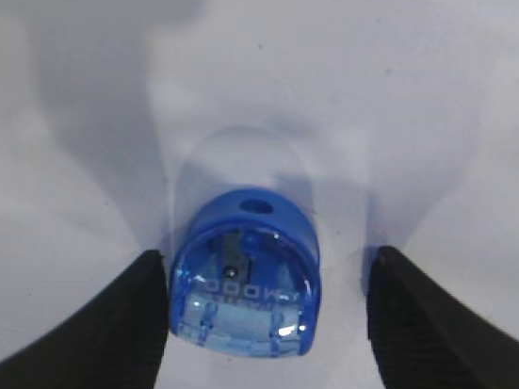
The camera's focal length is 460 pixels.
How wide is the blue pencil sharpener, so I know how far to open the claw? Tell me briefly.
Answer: The span of the blue pencil sharpener from edge to edge is 0.035 m.
